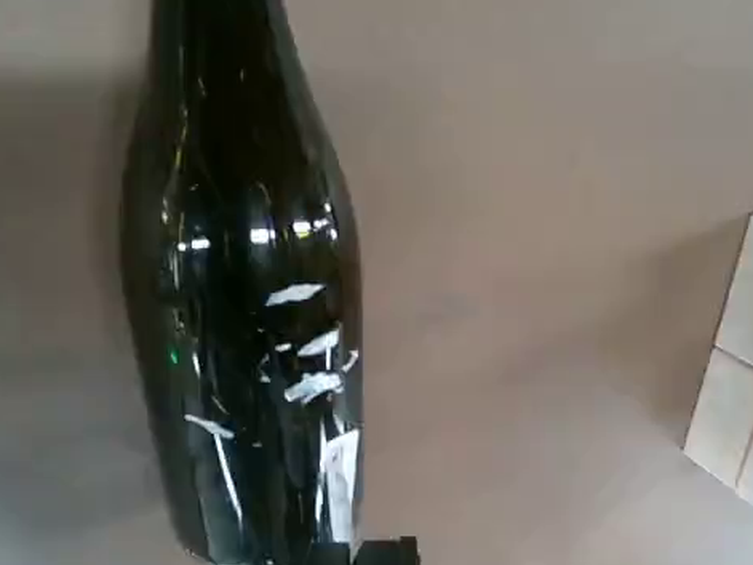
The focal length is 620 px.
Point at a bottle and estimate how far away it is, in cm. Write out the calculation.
Position in the image: (239, 237)
Edges: (123, 281), (358, 279)
Apparent size = sqrt((358 - 123)^2 + (281 - 279)^2) = 235 px
Real size: about 7.8 cm
Depth = focal length * real size / apparent size = 620 * 7.8 / 235 = 20.6 cm
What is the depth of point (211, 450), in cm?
21.5
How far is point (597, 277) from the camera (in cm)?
36.2
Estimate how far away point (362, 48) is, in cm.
24.5
